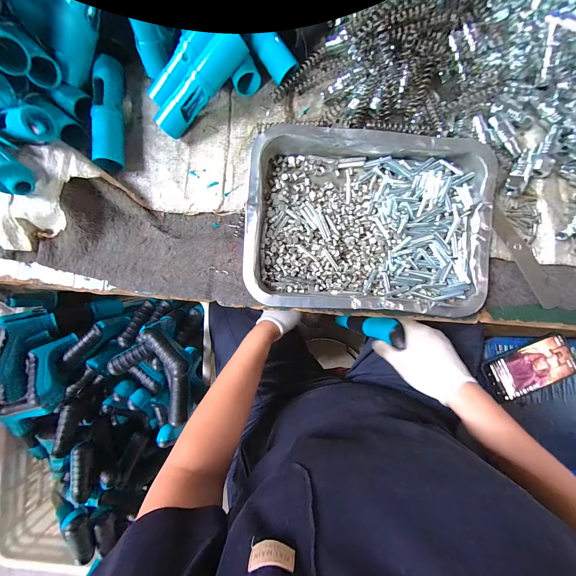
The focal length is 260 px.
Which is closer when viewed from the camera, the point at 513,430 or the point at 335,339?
the point at 513,430

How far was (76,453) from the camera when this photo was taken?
1.670 ft

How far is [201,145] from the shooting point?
304mm

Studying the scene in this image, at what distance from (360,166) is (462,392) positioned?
29.1 centimetres

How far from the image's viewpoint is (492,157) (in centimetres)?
26.4

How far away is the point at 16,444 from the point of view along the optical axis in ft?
1.872

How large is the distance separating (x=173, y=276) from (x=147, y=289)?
0.113 ft

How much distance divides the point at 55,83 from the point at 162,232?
18.9cm

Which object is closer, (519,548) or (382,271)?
(519,548)

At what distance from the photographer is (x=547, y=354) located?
0.453 metres

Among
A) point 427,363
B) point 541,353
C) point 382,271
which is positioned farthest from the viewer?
point 541,353

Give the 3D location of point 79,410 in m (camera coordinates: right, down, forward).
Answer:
(-0.464, 0.273, 0.572)

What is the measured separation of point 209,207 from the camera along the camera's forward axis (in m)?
0.294

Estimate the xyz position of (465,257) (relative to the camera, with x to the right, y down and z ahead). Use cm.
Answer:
(19.2, -3.3, 27.7)

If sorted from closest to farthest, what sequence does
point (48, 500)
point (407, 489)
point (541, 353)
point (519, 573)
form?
point (519, 573), point (407, 489), point (541, 353), point (48, 500)

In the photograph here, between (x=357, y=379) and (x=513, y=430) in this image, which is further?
(x=357, y=379)

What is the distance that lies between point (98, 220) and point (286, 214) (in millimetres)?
215

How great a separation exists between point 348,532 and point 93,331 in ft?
1.809

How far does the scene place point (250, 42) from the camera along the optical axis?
0.911 feet

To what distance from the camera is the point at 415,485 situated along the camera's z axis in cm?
20.0

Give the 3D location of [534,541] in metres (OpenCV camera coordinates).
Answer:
(0.164, 0.169, 0.171)

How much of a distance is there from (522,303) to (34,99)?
0.582 m

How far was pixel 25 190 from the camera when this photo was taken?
9.79 inches
